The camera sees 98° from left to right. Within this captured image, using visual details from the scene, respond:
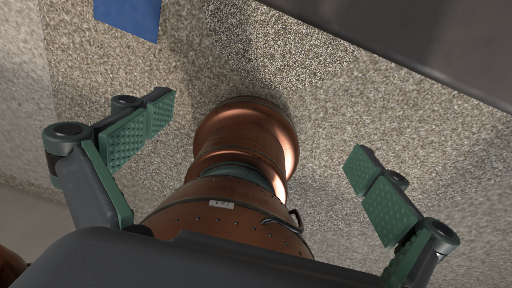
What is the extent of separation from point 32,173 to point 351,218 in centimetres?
227.3

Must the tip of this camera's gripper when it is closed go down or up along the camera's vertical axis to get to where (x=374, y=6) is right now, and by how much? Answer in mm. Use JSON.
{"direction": "up", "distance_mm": 112}

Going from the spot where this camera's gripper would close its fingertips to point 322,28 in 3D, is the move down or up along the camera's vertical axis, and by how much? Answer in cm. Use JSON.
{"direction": "up", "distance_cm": 10.2}

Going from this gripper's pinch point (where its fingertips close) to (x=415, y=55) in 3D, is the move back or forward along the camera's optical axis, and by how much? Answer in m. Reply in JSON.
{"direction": "forward", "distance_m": 0.043}

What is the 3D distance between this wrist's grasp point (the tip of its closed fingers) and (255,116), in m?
0.782

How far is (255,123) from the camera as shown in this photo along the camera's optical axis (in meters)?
0.955

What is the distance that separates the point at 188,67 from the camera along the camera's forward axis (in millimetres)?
1062

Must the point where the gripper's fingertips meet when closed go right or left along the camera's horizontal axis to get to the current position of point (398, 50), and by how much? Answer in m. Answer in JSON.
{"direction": "right", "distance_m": 0.129}

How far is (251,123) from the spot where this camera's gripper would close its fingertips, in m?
0.778

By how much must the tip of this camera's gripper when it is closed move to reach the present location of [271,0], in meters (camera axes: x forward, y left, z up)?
(0.035, -0.008, 0.123)

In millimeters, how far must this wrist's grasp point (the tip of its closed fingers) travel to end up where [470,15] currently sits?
206

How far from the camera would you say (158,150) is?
53.54 inches

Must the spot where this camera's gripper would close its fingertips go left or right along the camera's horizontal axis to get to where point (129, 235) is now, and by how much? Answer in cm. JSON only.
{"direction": "left", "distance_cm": 3.1}

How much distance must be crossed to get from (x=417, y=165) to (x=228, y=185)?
1151 millimetres

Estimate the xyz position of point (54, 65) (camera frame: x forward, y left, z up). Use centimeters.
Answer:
(114.5, 103.4, 40.3)

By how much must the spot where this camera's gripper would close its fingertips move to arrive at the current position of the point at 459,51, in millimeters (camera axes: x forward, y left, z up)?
(37, -182, 76)

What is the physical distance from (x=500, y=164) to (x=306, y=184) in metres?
0.966

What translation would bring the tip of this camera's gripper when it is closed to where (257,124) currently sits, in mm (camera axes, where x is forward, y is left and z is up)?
(783, 0, 74)

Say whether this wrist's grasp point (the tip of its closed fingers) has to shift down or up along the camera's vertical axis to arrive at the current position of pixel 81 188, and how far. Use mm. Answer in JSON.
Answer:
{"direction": "down", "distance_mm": 24}

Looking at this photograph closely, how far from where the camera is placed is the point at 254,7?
35.32 inches
